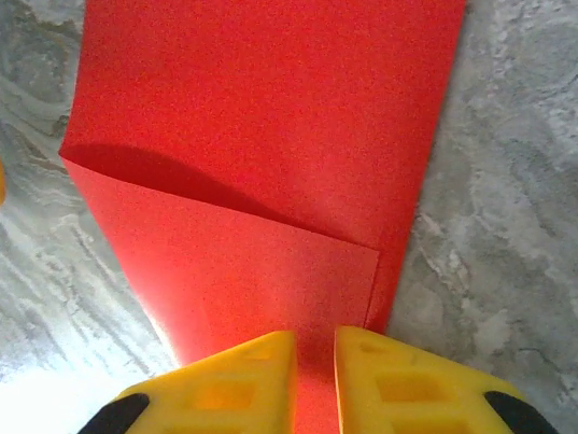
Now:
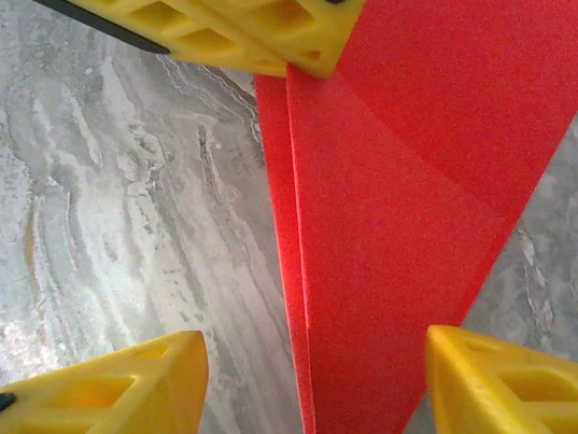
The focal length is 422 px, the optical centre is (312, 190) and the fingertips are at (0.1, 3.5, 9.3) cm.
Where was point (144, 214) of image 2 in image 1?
[86, 325]
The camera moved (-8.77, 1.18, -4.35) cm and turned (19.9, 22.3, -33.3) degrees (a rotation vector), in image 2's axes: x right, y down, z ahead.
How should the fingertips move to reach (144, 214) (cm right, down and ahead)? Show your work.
Match in image 1: (86, 325)
Lens distortion: small
Without the rotation = (86, 325) rotated by (-19.9, -22.3, 33.3) degrees = (-395, 289)
Disparity in x = -395 − 144 = -539 px
Pixels from centre = -395 − 312 = -707 px
Depth = (focal length × move right − pixels from centre × move ahead) ÷ disparity = (422 × (-8.77) − (-707) × (-4.35)) ÷ (-539) = (-3700.94 − 3075.45) ÷ (-539) = -6776.39 ÷ (-539) = 12.6 cm
Right of the camera = (x − centre x) × depth ÷ focal length = (144 − 312) × 12.6 ÷ 422 = -5.0 cm
Down from the camera = (y − centre y) × depth ÷ focal length = (214 − 190) × 12.6 ÷ 422 = 0.7 cm
Offset = (right, down, depth) − fingertips = (-5.0, 0.7, 12.6) − (0.1, 3.5, 9.3) = (-5.1, -2.8, 3.3) cm
Between the fingers? no
